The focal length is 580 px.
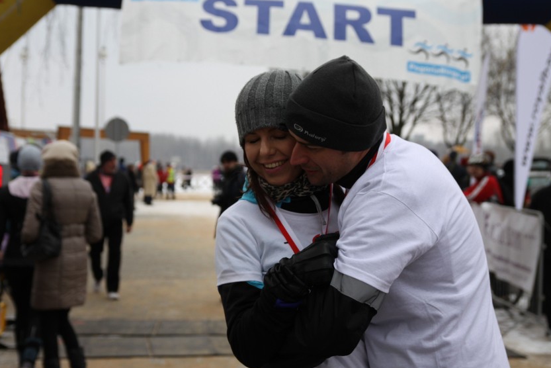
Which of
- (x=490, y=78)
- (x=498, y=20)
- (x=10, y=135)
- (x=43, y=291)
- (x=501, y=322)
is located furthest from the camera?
(x=490, y=78)

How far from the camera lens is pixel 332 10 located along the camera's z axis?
13.6 ft

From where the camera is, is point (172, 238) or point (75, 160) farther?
point (172, 238)

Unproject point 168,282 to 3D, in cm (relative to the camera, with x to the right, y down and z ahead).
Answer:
(-166, 154, 909)

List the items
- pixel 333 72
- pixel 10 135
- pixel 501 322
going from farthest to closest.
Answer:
pixel 10 135 → pixel 501 322 → pixel 333 72

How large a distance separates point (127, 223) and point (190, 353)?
3.47 metres

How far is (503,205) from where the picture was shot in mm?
8007

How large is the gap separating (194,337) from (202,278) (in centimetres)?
326

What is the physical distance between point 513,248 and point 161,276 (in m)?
5.43

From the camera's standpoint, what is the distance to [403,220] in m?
1.42

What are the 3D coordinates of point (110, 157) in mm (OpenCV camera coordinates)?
(-2238, -354, 7924)

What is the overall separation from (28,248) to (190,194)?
3272cm

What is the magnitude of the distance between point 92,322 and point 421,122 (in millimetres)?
22284

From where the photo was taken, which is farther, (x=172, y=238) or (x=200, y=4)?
(x=172, y=238)

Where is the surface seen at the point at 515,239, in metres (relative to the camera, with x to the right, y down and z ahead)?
(2.96, 0.68, 7.21)

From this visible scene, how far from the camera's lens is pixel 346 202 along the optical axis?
61.2 inches

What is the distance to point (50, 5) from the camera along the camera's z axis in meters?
3.49

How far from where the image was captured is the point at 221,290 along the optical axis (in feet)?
5.73

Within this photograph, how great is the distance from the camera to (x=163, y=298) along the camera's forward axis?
8061mm

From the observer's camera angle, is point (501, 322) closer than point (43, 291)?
No

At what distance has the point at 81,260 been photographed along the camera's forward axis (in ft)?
16.4

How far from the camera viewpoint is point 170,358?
18.2 ft

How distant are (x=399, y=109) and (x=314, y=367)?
77.6ft
